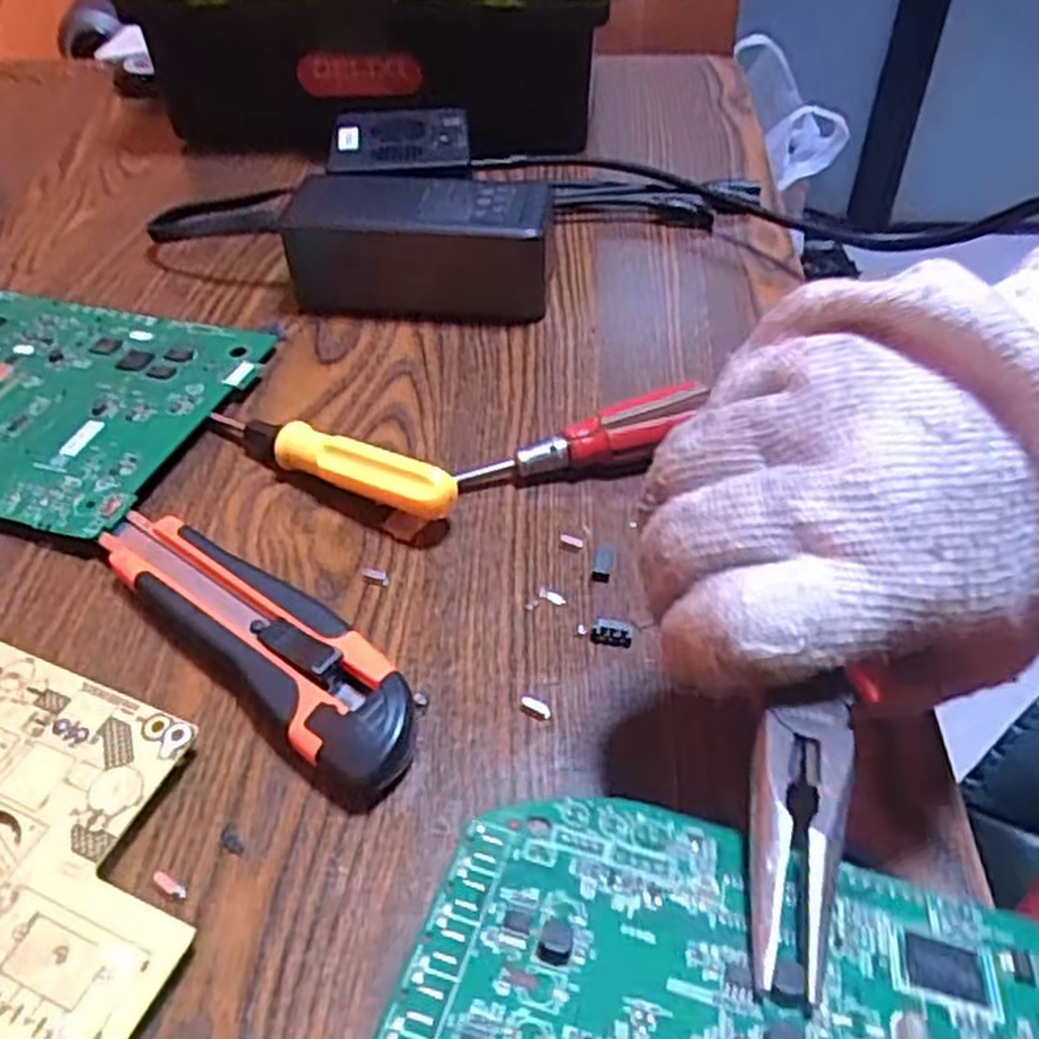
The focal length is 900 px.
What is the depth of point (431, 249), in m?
0.42
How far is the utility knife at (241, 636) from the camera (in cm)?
31.0
